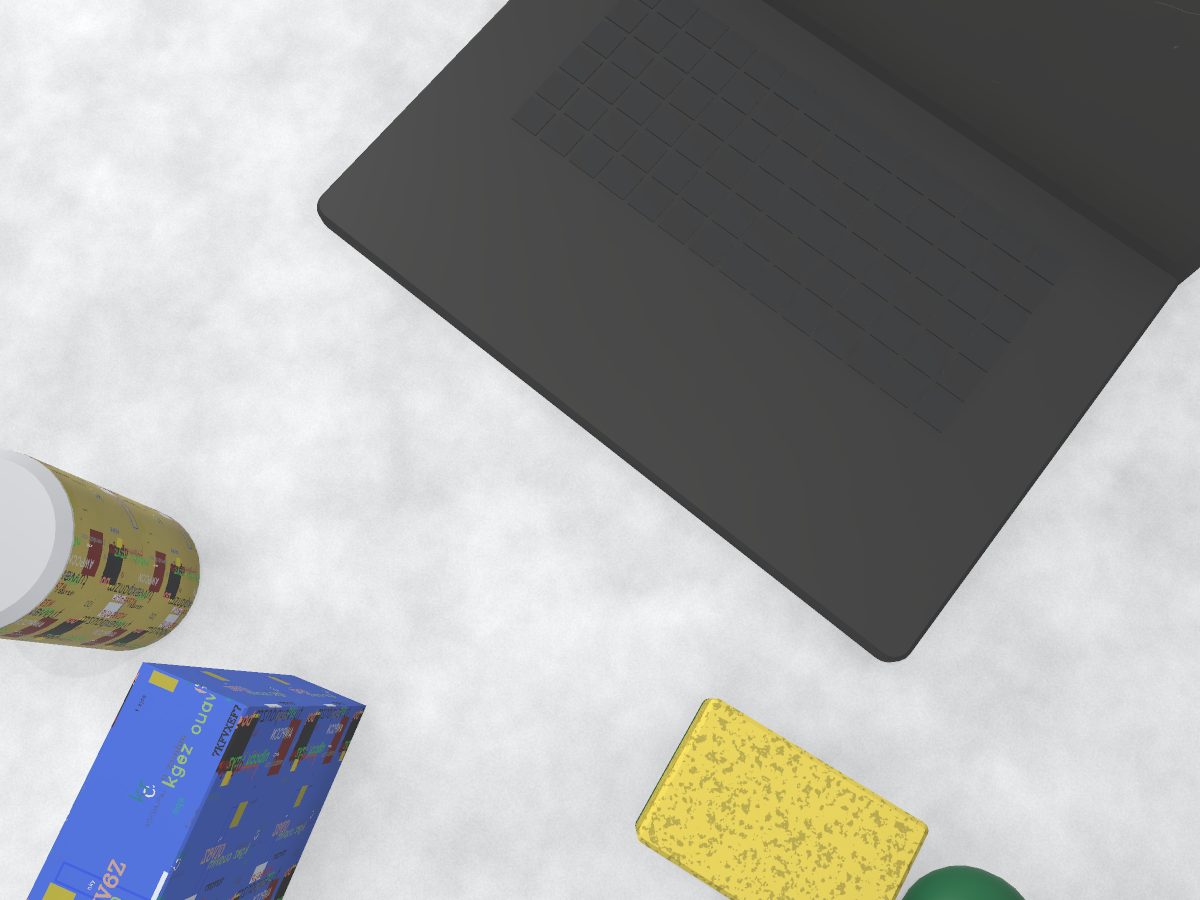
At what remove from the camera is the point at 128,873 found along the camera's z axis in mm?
296

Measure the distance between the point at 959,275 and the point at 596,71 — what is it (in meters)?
0.210

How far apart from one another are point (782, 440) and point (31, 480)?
30.8cm

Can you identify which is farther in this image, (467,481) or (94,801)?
(467,481)

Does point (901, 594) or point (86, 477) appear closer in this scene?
point (901, 594)

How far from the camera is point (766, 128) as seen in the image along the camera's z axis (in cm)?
51.0

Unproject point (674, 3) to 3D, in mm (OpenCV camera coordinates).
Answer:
(39, -233, 528)

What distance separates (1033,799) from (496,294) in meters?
0.335

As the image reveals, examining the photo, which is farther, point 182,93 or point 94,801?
point 182,93

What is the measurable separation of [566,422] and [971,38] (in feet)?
0.846

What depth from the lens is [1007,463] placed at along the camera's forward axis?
468 millimetres

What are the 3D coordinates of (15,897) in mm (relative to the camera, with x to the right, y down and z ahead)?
(-253, 194, 438)

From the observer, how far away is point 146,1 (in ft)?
1.796

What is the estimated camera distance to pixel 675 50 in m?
0.522

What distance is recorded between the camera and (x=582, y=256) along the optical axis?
0.495 m

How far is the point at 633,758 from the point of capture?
449 mm

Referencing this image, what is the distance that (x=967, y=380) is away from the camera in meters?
0.477
